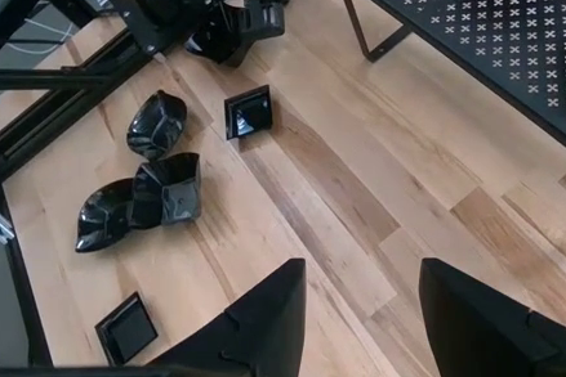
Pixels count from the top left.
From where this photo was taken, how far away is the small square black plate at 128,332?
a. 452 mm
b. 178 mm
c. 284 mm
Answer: a. 452 mm
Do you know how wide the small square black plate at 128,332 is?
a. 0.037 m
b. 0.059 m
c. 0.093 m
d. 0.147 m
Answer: b. 0.059 m
